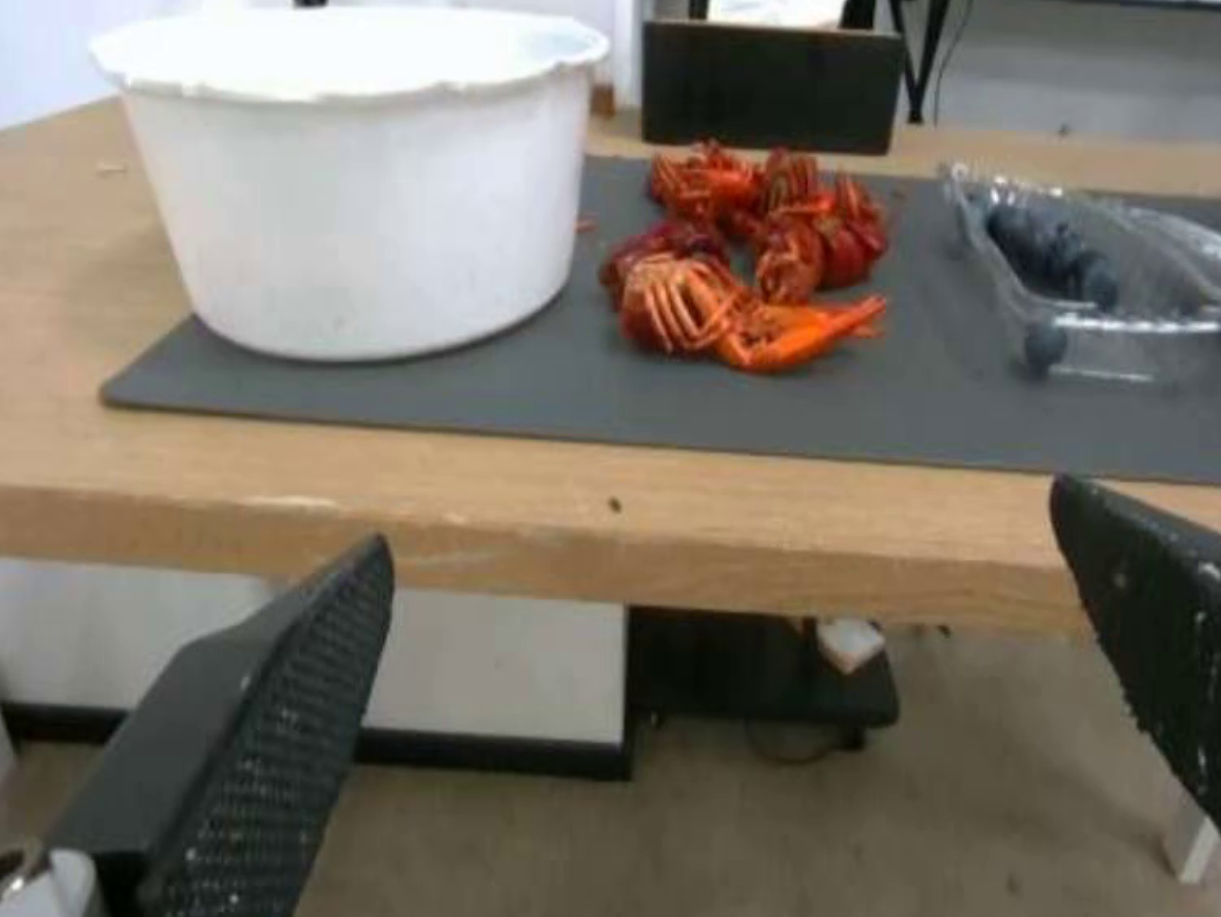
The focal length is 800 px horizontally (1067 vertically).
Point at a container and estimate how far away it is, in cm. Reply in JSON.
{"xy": [367, 168], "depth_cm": 30.9}
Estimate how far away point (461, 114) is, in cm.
31.4
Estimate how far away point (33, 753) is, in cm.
124.6
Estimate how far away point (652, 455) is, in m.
0.312
